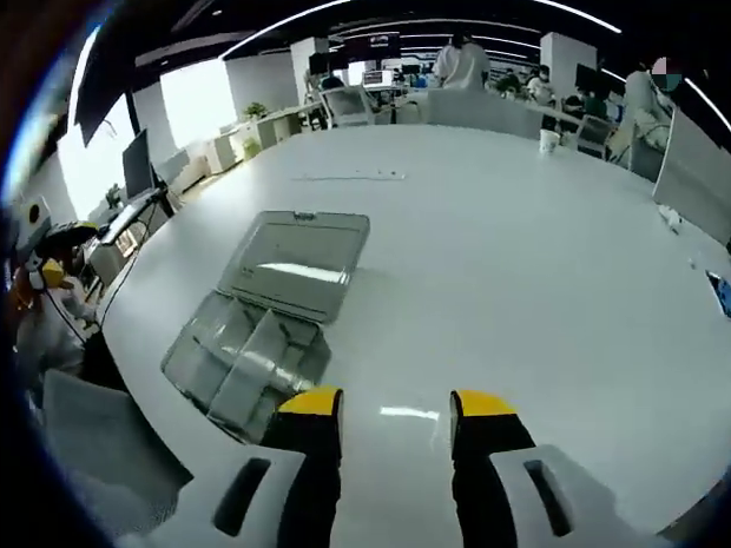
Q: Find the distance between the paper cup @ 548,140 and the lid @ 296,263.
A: 33 inches
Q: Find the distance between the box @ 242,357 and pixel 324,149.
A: 31 inches
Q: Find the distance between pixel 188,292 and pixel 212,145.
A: 183 inches
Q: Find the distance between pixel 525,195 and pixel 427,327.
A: 14 inches
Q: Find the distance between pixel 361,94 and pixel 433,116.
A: 50 inches
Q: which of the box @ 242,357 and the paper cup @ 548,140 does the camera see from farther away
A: the paper cup
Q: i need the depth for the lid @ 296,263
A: 10 inches
